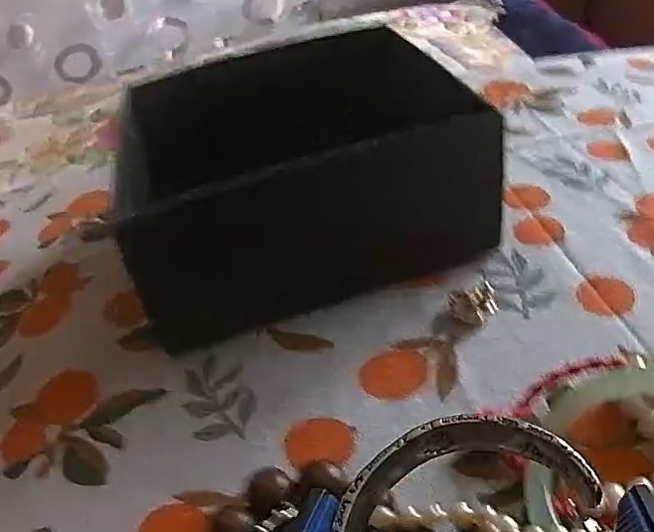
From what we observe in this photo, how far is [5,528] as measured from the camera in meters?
0.164

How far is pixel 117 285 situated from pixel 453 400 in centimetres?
15.0

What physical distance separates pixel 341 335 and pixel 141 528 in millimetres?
89

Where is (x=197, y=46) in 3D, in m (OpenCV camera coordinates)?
(-0.478, -0.757, 2.006)

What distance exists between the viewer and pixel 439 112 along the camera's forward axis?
0.232m

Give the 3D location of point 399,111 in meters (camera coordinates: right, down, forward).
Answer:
(0.031, -0.072, 0.279)

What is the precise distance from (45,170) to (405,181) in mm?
1009

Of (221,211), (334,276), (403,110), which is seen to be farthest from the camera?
(403,110)

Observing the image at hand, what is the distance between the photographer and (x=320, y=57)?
280mm

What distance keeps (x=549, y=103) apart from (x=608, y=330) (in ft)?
0.584

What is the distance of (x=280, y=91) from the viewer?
0.928 feet

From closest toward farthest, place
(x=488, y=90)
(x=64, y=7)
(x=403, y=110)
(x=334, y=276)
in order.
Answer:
(x=334, y=276) < (x=403, y=110) < (x=488, y=90) < (x=64, y=7)

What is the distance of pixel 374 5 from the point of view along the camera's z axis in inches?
81.35

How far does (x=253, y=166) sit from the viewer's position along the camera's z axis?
294 mm

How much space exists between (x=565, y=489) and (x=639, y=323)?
0.076 metres

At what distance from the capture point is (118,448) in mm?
181

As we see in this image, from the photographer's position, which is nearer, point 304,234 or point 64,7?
point 304,234

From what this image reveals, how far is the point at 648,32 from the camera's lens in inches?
59.03

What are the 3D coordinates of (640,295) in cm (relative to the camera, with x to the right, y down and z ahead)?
(10.8, 0.9, 19.2)

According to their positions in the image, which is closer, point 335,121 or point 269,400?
point 269,400

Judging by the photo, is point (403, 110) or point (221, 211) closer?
point (221, 211)

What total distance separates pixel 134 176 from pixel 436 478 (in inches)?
6.08

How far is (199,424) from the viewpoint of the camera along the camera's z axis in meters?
0.183
